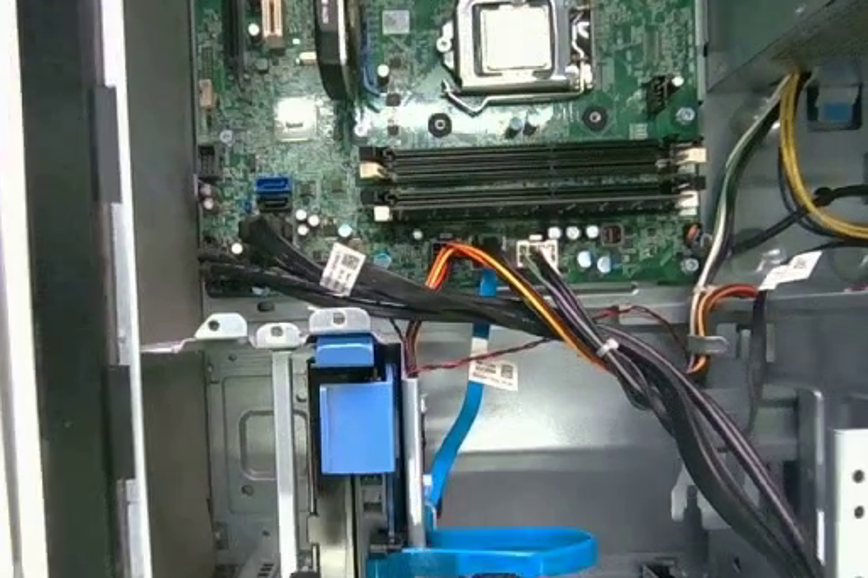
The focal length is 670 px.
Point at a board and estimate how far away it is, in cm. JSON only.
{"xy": [268, 120], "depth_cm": 33.2}
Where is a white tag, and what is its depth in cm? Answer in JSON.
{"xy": [344, 264], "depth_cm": 26.0}
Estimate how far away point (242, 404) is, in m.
0.351
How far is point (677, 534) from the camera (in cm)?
34.8
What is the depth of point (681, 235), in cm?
32.6
